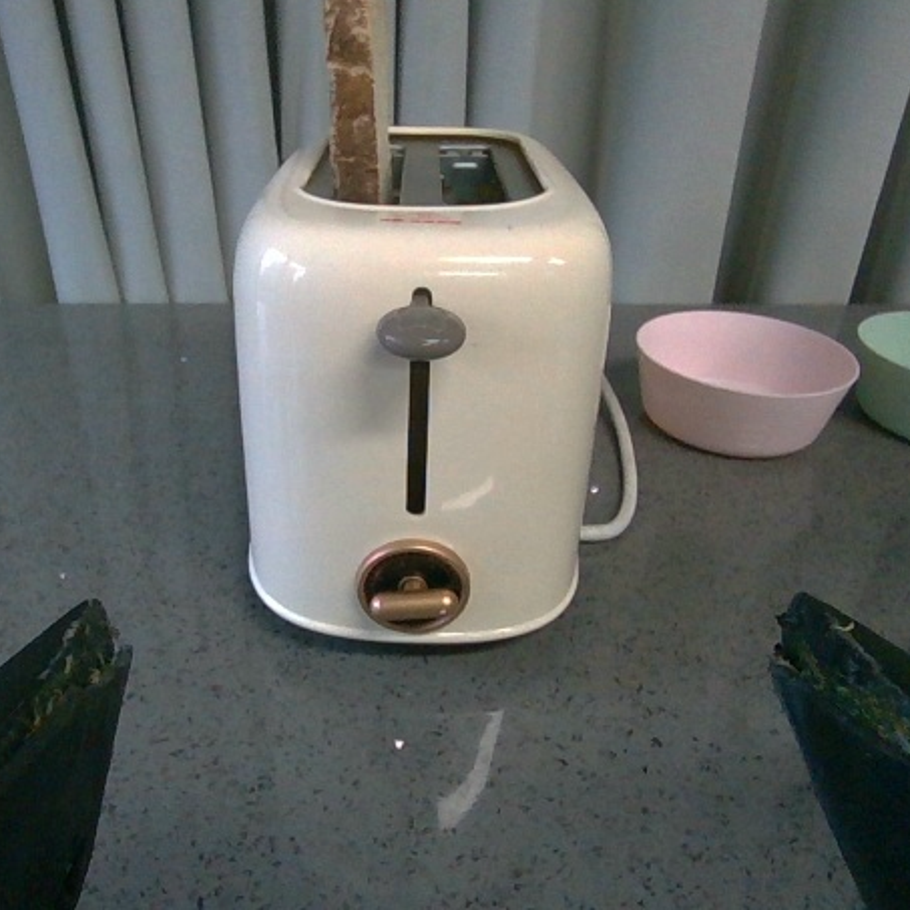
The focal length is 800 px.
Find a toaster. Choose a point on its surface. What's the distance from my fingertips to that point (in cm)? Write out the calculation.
Where the fingertips would meet: at (431, 608), depth ~ 10.2 cm
Toaster: at (422, 332), depth ~ 21.6 cm
Forward = object depth - fingertip depth = 21.6 - 10.2 = 11.4 cm
Right of the fingertips ~ 0.8 cm
Down from the fingertips ~ -5.0 cm
Straight-line distance = sqrt(forward**2 + right**2 + down**2) = sqrt(11.4**2 + 0.8**2 + (-5.0)**2) = 12.5 cm
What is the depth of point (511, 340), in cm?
23.9
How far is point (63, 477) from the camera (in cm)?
42.1
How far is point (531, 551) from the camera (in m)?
0.279
